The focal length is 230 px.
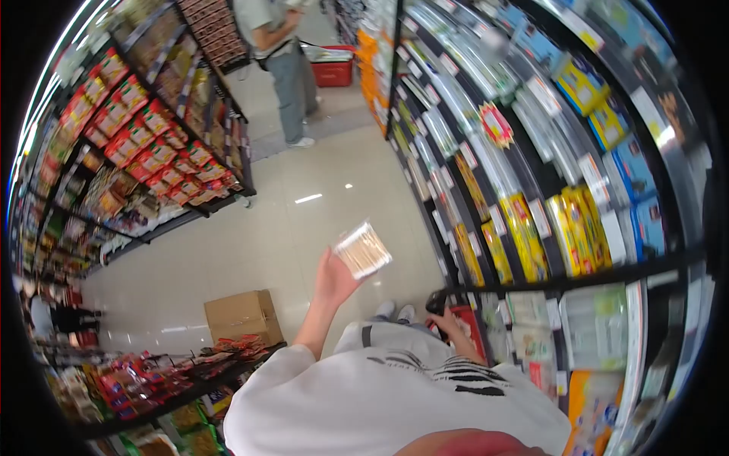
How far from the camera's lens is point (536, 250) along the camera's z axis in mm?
584

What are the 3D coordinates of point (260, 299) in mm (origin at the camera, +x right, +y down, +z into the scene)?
(-663, 490, 1299)

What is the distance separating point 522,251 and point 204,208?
6.378 feet

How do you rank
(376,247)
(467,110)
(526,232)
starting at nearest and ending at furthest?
(376,247) → (526,232) → (467,110)

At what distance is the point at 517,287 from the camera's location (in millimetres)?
652

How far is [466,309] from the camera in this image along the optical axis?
117.8cm

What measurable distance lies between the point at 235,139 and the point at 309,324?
5.506 feet

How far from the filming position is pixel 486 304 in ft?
3.090

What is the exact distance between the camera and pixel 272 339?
1.185m

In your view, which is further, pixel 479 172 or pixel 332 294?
pixel 479 172

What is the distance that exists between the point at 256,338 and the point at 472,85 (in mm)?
1448

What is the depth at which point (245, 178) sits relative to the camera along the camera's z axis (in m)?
1.624

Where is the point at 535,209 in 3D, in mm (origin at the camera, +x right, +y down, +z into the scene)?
(445, -32, 498)

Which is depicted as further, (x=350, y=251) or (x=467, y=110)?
(x=467, y=110)

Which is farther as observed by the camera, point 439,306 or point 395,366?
point 439,306

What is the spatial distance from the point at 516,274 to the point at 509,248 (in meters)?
0.096

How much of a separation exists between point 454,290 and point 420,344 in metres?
0.932

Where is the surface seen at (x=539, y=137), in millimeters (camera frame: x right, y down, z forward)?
(490, -237, 495)

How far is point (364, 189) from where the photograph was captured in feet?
5.853

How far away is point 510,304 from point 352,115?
1785mm

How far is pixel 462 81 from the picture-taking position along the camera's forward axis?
613mm

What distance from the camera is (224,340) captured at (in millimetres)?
1019

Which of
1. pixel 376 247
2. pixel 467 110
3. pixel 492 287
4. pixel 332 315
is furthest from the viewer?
pixel 492 287
